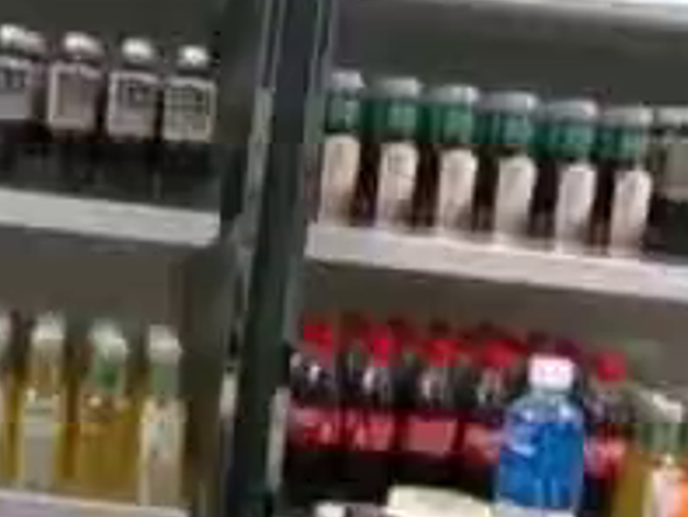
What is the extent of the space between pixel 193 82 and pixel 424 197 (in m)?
0.321

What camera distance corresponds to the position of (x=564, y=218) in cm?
151.4

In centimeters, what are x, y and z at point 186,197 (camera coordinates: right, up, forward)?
(-19.8, 7.5, 141.3)

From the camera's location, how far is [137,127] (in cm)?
137.6

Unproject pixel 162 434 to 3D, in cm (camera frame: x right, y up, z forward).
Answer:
(-22.0, -21.2, 135.3)

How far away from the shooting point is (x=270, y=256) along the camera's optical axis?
1256 mm

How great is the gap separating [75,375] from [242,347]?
23.9cm

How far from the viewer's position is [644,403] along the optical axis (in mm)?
1554

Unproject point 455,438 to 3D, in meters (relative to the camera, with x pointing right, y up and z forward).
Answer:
(0.128, -0.222, 1.459)

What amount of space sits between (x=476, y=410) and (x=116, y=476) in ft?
1.483

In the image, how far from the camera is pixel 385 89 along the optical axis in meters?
1.458

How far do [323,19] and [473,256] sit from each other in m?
0.351

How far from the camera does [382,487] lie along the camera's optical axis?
4.713 feet

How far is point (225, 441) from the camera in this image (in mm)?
1260

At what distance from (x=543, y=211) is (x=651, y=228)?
0.523 feet

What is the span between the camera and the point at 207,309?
1353 millimetres

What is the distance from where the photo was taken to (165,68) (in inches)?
55.15
